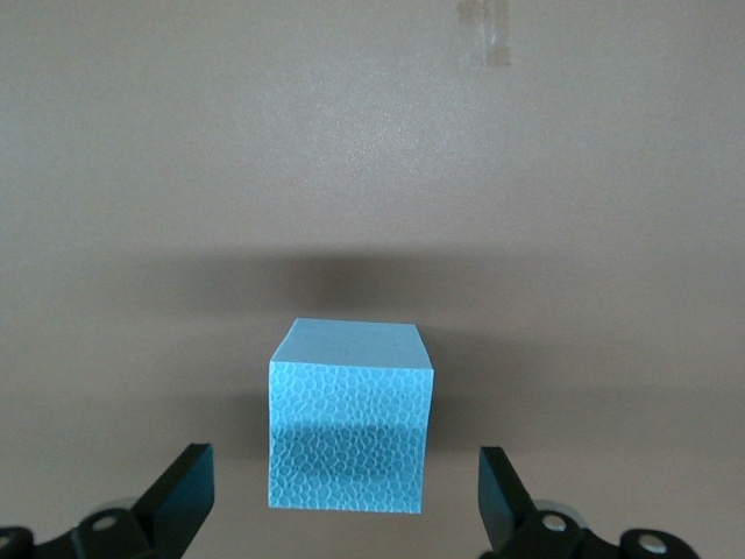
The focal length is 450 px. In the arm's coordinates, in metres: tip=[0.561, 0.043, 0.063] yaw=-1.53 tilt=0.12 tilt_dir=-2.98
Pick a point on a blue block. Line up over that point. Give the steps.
Blue block: pixel (350, 383)
Going straight down, the gripper lands at: (348, 453)
Gap right in the image ≈ 0.001 m
Gap up in the image ≈ 0.026 m
Image right, in the arm's axes = (cos(yaw), sin(yaw)) = (cos(-1.53), sin(-1.53)) = (0.041, -0.999)
Image up, in the arm's axes = (-sin(yaw), cos(yaw)) = (0.999, 0.041)
Move = gap right · image right + gap up · image up = 0.001 · (0.041, -0.999) + 0.026 · (0.999, 0.041) = (0.026, 0.000) m
New position = tip + move = (0.561, 0.043) + (0.026, 0.000) = (0.587, 0.043) m
Length of the move = √(0.026² + 0.000²) = 0.026 m
Lined up to begin with (within 0.02 m)? 0.026 ≥ 0.02, so no
